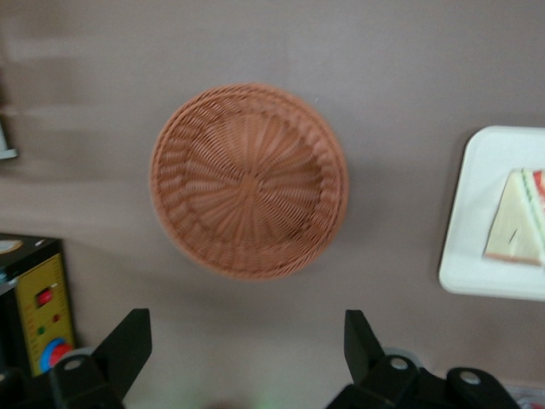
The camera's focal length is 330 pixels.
The gripper's remaining advance to be level with the basket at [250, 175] is 37 centimeters.
